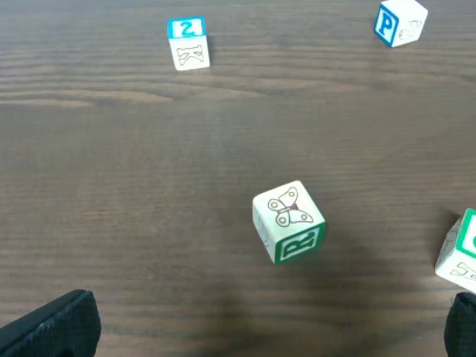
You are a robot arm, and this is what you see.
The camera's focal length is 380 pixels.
* **TCP advance needed to reach the block @ x=288, y=219 (centimeters):** 9.9
* **the block @ x=288, y=219 lateral side relative to the gripper:** right
